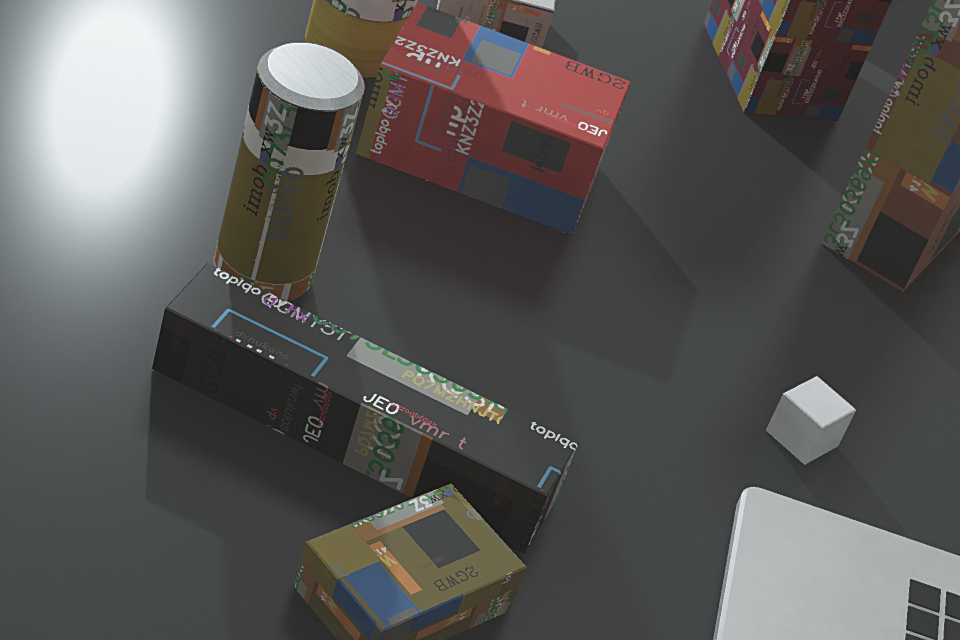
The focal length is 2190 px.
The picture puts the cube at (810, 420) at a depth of 1.137 m.
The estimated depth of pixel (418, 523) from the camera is 1.003 m.
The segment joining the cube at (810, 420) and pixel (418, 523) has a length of 0.244 m.
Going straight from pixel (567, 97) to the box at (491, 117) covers 0.050 m.
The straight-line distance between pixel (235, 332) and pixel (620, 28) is 0.472 m.
